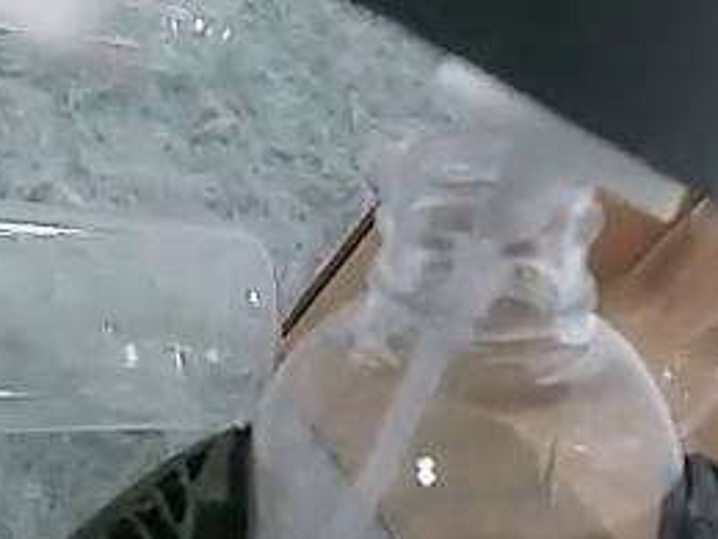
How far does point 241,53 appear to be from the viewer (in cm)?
36.8

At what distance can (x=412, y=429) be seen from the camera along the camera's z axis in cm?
12.0

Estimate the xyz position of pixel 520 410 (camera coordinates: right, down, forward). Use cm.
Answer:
(1.6, 1.4, 11.9)

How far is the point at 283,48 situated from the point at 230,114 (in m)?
0.045

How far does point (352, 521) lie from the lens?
0.408 ft

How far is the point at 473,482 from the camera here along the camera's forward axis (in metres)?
0.121

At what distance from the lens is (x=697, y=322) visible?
38.8 centimetres

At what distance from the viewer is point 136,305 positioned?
282 millimetres

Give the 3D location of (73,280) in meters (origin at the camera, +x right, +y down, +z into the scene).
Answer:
(-0.062, 0.002, 0.277)

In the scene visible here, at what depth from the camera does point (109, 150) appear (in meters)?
0.311

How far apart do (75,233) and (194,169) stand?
46 mm

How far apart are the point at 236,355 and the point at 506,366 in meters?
0.176

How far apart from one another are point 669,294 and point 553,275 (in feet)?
0.964

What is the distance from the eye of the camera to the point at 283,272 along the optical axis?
31.5cm

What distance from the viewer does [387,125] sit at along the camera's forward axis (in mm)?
385

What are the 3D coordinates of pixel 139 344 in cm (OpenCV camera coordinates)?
(-4.7, 1.6, 27.5)
